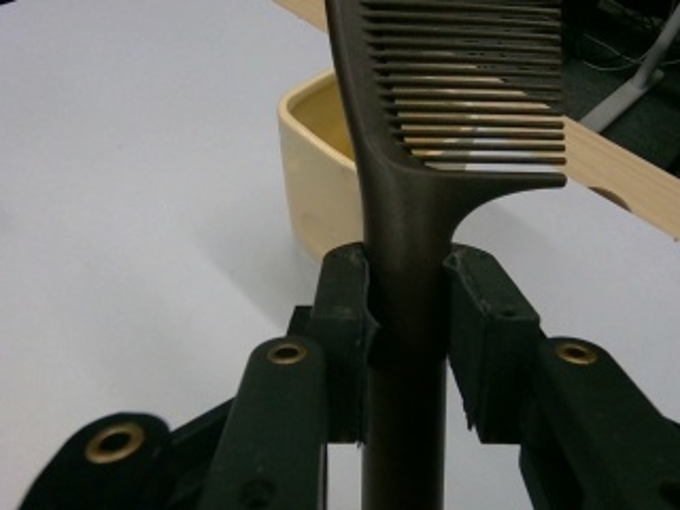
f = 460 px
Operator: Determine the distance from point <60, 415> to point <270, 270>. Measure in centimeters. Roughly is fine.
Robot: 14
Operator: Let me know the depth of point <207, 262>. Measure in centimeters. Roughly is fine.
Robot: 31
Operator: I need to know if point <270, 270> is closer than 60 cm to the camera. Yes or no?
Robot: Yes.
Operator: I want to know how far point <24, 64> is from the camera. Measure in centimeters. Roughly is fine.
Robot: 42
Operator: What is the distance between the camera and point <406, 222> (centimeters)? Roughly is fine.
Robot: 8
